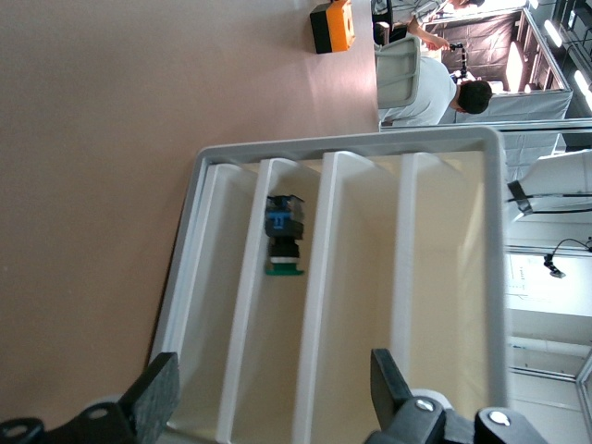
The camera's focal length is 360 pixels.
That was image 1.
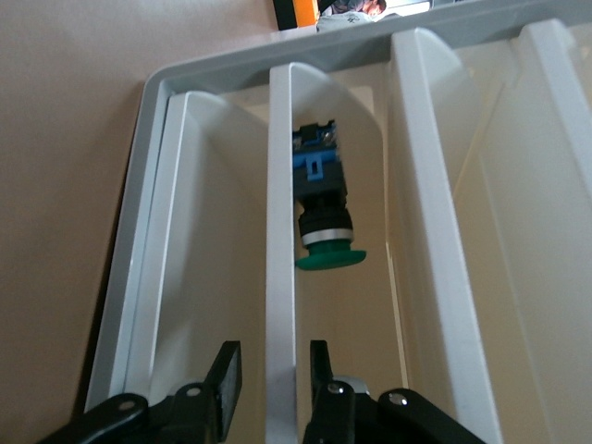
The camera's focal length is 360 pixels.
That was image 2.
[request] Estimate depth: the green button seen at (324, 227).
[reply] I'd estimate 0.179 meters.
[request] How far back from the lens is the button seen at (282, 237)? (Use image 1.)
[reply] Roughly 0.347 meters from the viewpoint.
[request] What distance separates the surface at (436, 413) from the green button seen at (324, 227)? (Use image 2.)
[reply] Estimated: 0.097 meters.
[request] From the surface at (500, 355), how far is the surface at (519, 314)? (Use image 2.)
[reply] I get 0.044 meters.
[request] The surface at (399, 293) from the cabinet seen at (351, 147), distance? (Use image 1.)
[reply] I get 0.136 meters.
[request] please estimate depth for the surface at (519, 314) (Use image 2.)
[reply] Estimated at 0.217 meters.
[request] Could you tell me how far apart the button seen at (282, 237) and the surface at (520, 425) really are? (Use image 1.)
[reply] Around 0.266 meters.
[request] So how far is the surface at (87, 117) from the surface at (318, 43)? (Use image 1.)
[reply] Just about 0.594 meters.
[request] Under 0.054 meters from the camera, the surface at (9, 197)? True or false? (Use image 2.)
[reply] false
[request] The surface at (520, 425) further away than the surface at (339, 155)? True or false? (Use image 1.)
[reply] false
